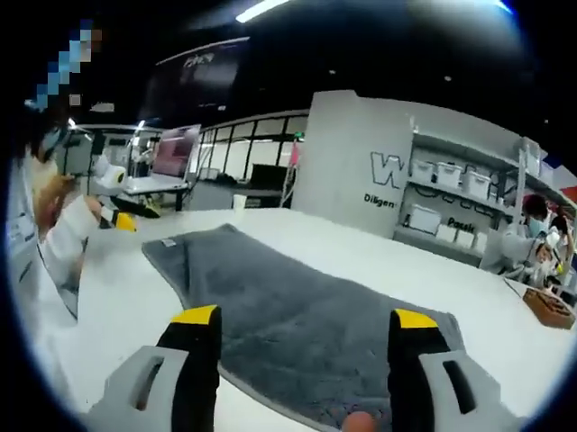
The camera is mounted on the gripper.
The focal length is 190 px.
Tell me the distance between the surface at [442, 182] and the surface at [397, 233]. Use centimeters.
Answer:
Around 99.7 centimeters.
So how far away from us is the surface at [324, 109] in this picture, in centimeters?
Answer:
The camera is 272.6 centimeters from the surface at [324, 109].
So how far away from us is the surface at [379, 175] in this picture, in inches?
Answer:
It's roughly 99.2 inches from the lens.
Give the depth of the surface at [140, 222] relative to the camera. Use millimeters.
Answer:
It's about 513 millimeters away.
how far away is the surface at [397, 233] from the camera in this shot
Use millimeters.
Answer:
About 2353 millimeters.
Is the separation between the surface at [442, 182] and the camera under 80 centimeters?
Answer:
no
